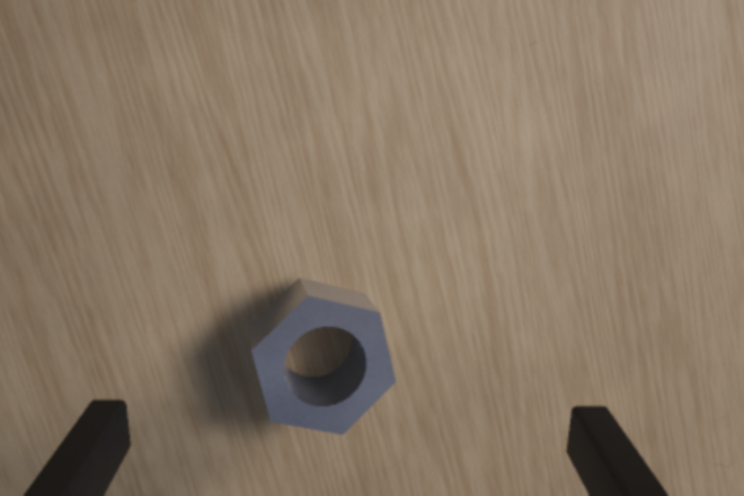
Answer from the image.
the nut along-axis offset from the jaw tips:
50 millimeters
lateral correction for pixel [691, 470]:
right 133 millimeters
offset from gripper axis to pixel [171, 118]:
left 53 millimeters, up 58 millimeters
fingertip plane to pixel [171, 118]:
63 millimeters
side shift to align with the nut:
left 4 millimeters
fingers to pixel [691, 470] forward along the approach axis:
82 millimeters
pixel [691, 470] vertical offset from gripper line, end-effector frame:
down 80 millimeters
